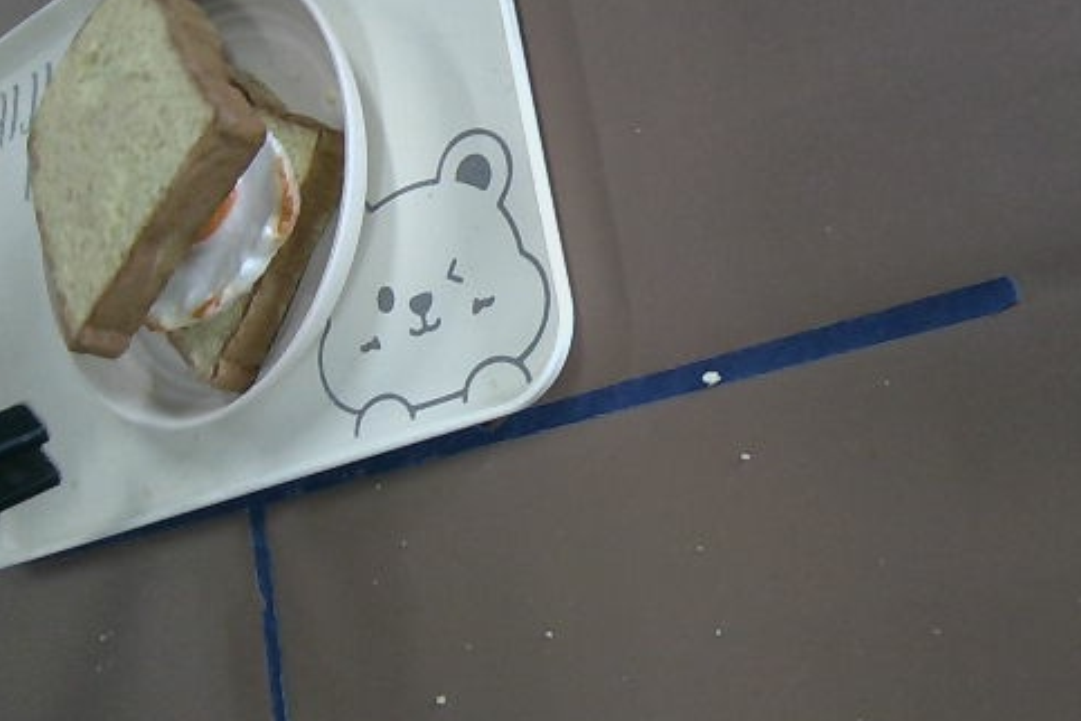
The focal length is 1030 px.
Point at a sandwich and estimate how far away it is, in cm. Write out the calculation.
Position in the image: (180, 189)
Endpoints: (96, 353), (230, 63)
Apparent size = √((230 − 96)² + (353 − 63)²) = 319 px
Physical size ≈ 12.6 cm
Distance = focal length × physical size / apparent size = 1030 × 12.6 / 319 = 40.7 cm
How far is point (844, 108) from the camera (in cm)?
32.6
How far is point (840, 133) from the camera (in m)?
0.33
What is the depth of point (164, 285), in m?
0.41
